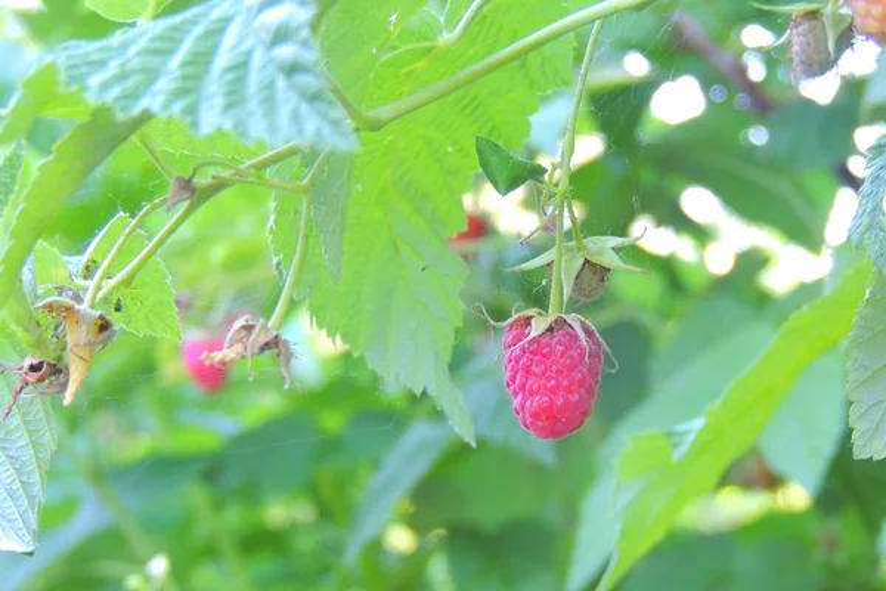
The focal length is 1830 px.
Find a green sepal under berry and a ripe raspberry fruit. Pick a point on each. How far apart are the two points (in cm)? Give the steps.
Green sepal under berry: at (589, 253), depth ≈ 33.7 cm
Ripe raspberry fruit: at (553, 374), depth ≈ 33.0 cm
Difference across the image ≈ 2.3 cm
Depth difference = 33.7 − 33.0 = 0.7 cm
Total distance = √(difference across the image² + depth difference²) = √(2.3² + 0.7²) = 2.4 cm
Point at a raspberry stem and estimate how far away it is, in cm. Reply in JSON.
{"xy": [566, 176], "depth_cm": 32.7}
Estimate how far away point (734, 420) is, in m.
0.41
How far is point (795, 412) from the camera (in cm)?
49.0
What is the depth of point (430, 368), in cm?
37.5
